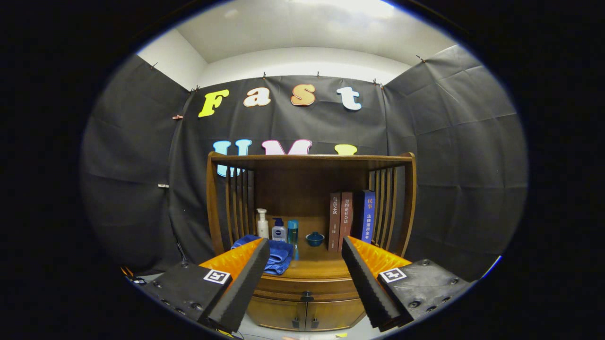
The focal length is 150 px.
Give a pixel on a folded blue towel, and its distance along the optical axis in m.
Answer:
(279, 255), 0.391 m

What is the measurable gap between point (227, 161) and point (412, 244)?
3.685 ft

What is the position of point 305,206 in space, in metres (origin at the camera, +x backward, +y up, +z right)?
(-0.695, -0.156, 0.000)

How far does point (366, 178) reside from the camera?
689 mm

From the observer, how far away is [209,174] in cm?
36.0

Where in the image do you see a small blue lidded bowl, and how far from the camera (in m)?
(314, 239), 0.564 m

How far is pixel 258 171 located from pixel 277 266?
505 millimetres

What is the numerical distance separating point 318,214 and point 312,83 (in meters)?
1.338

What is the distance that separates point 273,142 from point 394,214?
3.185ft

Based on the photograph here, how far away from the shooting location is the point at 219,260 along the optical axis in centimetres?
8.4

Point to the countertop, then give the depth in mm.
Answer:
[312,269], 390 mm

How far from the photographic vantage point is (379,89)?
1236 mm

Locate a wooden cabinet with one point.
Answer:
(306, 302)

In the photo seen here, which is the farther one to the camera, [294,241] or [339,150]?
[339,150]

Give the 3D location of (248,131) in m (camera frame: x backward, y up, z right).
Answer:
(-1.123, 0.408, -0.448)

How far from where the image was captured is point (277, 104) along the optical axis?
1172 mm

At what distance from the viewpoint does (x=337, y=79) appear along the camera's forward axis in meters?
1.263

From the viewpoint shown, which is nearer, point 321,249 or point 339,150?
point 321,249

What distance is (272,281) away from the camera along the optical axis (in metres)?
0.322

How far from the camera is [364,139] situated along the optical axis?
1.148m

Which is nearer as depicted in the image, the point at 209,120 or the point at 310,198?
the point at 310,198
